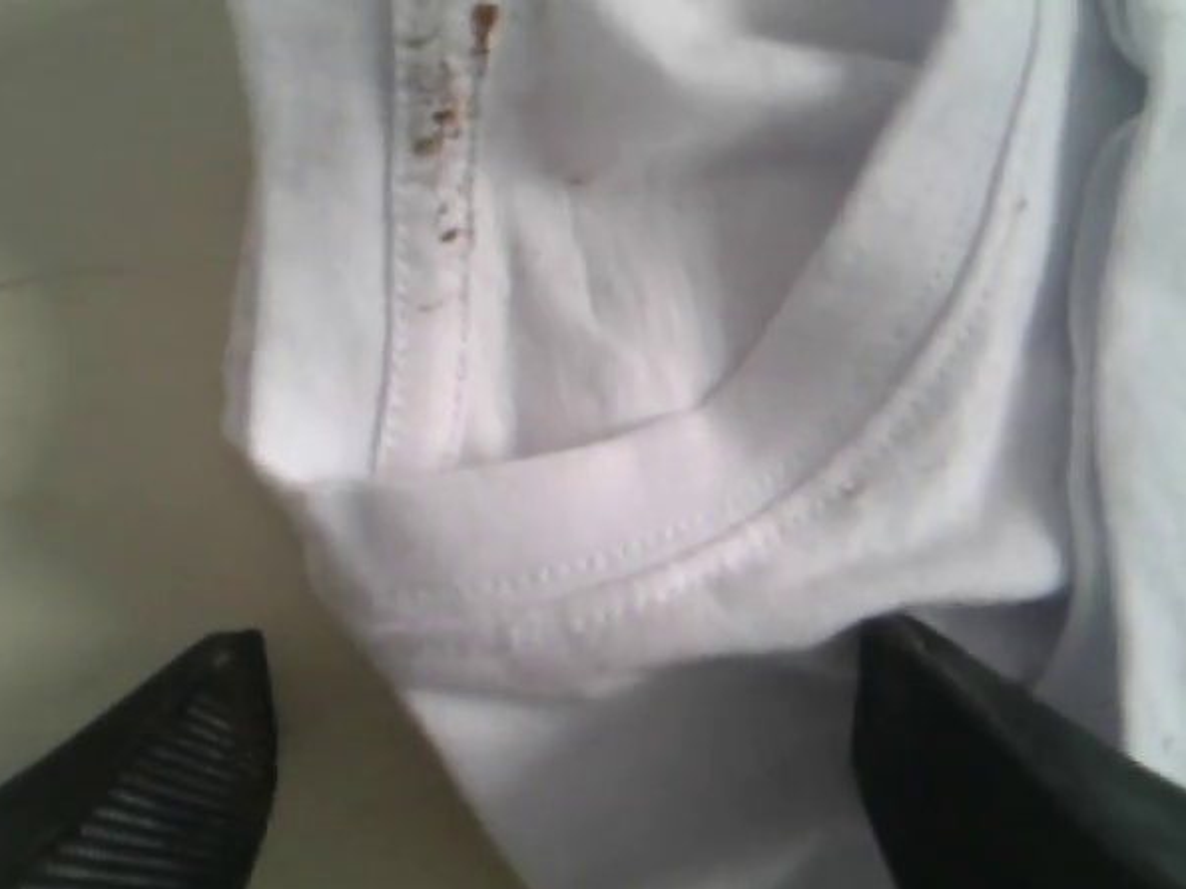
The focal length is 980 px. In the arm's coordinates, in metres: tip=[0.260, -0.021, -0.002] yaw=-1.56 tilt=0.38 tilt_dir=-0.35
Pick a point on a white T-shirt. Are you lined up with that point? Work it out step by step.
White T-shirt: at (543, 244)
Spot straight below the gripper: (564, 696)
Gap right in the picture: about -0.002 m
Gap up in the picture: about 0.056 m
Picture right, in the arm's axes = (cos(yaw), sin(yaw)) = (cos(-1.56), sin(-1.56)) = (0.011, -1.000)
Picture up, in the arm's axes = (-sin(yaw), cos(yaw)) = (1.000, 0.011)
Move = gap right * picture right + gap up * picture up = -0.002 * (0.011, -1.000) + 0.056 * (1.000, 0.011) = (0.056, 0.003) m
Target = tip + move = (0.260, -0.021) + (0.056, 0.003) = (0.316, -0.018) m
Length of the move = sqrt(0.056^2 + 0.003^2) = 0.056 m
Lined up (within 0.02 m)? 0.056 >= 0.02, so no
